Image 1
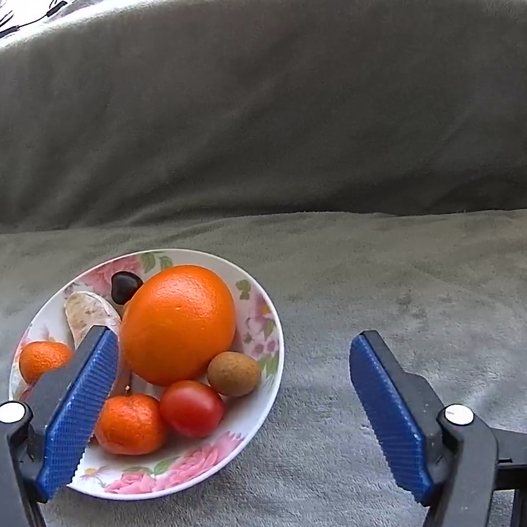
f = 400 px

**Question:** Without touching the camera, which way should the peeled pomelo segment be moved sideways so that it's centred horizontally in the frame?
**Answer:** Right.

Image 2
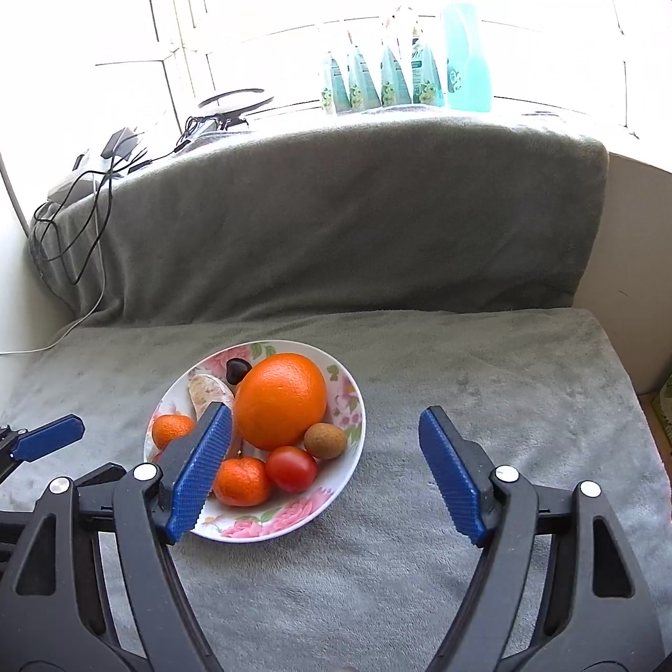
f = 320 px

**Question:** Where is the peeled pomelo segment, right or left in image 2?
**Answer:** Left.

